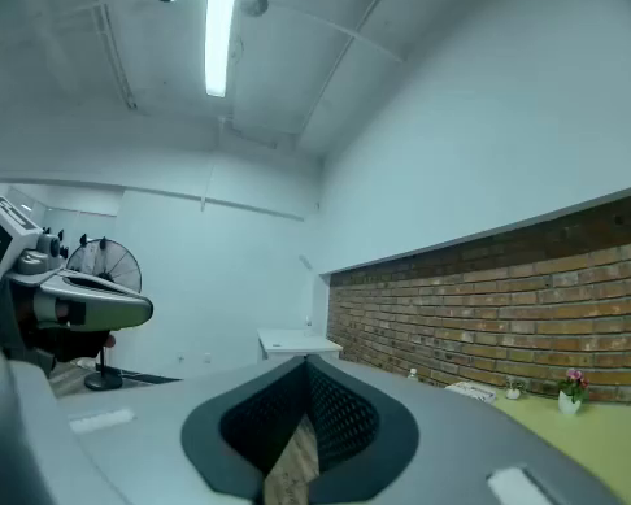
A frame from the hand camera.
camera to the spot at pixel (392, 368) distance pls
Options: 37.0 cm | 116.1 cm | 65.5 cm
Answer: 116.1 cm
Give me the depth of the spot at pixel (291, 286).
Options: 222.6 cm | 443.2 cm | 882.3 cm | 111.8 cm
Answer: 222.6 cm
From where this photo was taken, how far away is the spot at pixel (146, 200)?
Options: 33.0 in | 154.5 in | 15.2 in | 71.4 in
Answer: 71.4 in
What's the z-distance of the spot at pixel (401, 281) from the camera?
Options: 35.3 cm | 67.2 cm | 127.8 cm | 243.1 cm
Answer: 127.8 cm
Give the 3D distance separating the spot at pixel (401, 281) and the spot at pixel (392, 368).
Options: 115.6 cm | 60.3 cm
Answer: 60.3 cm
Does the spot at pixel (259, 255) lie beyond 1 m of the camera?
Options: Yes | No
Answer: Yes
